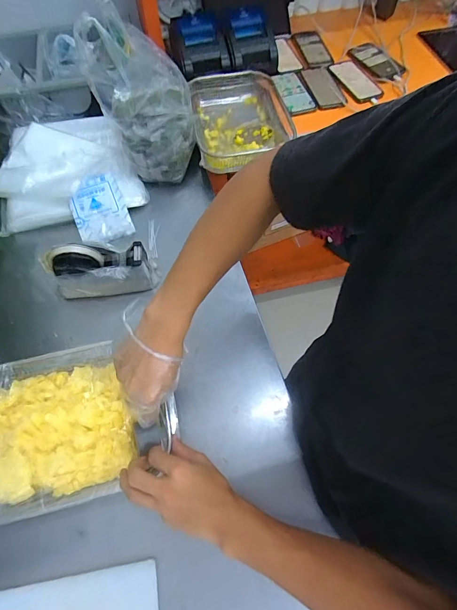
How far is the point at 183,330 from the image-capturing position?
39.3cm

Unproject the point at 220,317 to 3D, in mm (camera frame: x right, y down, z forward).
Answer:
(-15, 24, 601)

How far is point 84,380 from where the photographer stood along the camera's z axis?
50.6 cm

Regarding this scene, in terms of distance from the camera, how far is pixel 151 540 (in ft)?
1.47

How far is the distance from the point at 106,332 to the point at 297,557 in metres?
0.45

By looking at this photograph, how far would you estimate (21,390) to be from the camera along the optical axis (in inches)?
19.82

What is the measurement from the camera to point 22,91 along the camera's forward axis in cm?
79.4

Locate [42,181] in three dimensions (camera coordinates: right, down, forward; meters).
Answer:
(-0.388, -0.257, 0.689)

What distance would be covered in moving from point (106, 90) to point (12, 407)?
0.61 meters

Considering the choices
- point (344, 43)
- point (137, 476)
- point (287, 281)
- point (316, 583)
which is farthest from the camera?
point (287, 281)

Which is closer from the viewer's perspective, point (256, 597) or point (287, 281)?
point (256, 597)

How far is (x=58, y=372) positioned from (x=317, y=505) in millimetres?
436

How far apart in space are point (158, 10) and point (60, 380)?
3.830 feet

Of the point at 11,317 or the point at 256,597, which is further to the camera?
the point at 11,317

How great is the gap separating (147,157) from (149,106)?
3.72 inches

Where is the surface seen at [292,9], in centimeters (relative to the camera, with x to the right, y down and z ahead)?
(19.4, -89.9, 100.4)

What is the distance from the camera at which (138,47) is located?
0.64m

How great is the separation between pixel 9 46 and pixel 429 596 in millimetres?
1354

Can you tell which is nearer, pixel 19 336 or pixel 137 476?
pixel 137 476

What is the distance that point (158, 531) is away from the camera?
1.496 feet

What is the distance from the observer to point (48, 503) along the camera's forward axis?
1.392ft

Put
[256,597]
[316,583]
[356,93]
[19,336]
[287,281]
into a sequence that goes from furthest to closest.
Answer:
[287,281]
[356,93]
[19,336]
[256,597]
[316,583]

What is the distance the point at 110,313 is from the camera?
2.030 feet
